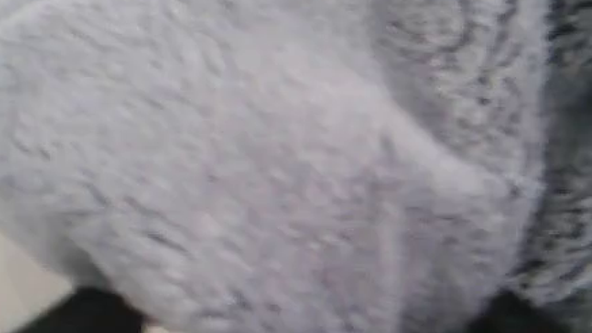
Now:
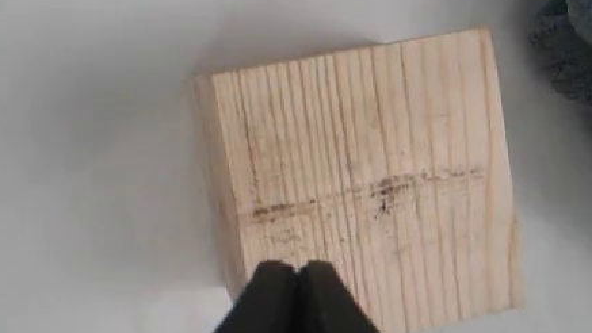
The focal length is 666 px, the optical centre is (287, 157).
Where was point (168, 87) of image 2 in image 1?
out of view
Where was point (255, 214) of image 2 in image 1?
out of view
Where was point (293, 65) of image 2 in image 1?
out of view
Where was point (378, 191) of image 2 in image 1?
out of view
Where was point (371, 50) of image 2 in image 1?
out of view
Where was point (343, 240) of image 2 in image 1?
out of view
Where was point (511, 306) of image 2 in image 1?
out of view
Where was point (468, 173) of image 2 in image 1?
out of view
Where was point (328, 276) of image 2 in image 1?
on the gripper
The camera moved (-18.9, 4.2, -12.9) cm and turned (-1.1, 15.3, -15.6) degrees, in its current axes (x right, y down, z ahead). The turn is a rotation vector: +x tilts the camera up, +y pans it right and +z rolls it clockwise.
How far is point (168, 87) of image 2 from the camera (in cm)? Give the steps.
In image 1: out of view, so can't triangulate
Depth by eye ≈ 24.6 cm
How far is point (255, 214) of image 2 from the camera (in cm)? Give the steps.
In image 1: out of view, so can't triangulate
Depth by eye ≈ 17.3 cm
